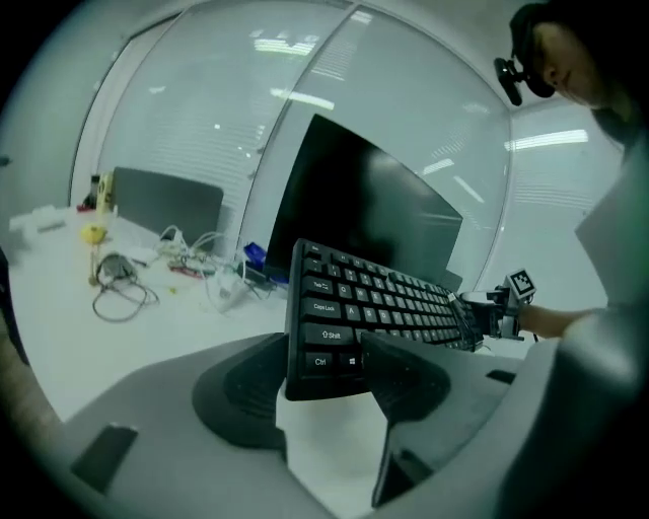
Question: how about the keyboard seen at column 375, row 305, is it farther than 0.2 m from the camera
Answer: No

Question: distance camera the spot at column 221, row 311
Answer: About 0.293 m from the camera.

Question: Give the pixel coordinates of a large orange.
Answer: I can't find the large orange in this picture.

